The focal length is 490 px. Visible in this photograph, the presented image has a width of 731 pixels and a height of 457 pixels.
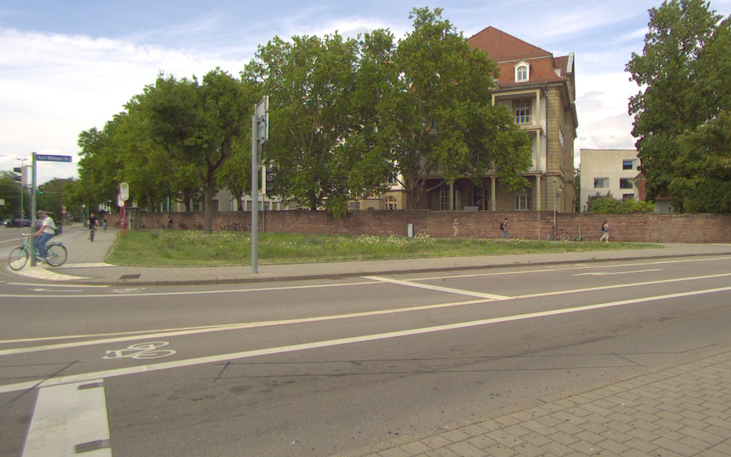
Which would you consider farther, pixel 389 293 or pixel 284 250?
pixel 284 250

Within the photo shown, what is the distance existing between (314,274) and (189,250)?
650cm

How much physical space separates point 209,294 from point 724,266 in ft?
55.1

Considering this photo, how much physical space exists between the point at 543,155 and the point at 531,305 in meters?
45.4

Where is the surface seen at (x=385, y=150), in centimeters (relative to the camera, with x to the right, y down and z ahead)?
(177, -672, 4365)

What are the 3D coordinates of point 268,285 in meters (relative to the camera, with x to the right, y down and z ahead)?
(-2.39, 1.35, 12.19)

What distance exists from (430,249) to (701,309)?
13.9 meters

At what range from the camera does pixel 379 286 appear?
468 inches

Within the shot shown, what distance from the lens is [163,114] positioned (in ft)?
97.3

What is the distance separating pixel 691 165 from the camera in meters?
44.5

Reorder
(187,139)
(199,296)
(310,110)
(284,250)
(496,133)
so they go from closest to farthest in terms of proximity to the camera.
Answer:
(199,296) < (284,250) < (187,139) < (496,133) < (310,110)

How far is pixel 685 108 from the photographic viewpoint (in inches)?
1764

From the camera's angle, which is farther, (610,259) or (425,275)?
(610,259)

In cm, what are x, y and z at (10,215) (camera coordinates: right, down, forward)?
(-5679, -202, 7975)

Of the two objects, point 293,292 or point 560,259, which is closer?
point 293,292

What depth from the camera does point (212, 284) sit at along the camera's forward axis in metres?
12.3

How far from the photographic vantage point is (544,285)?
11840 millimetres

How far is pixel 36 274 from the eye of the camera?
1370 cm

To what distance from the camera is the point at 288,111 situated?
142ft

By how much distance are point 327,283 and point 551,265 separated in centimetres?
913

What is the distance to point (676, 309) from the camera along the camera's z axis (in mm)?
8154

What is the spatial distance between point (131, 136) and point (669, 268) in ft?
187

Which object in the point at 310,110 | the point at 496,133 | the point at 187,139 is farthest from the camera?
the point at 310,110
